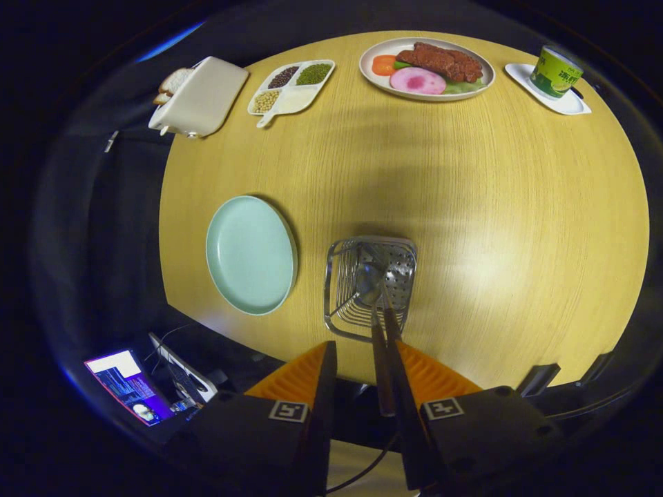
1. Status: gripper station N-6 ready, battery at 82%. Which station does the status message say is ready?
The status message says gripper station N-6 is ready.
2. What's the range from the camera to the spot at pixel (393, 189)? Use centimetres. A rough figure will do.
26 centimeters
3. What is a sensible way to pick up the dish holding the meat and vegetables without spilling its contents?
Keep it level, gripping the rim
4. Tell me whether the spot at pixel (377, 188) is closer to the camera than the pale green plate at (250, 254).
yes
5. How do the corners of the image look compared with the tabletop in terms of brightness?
Much darker
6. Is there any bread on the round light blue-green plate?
No, that plate is empty.
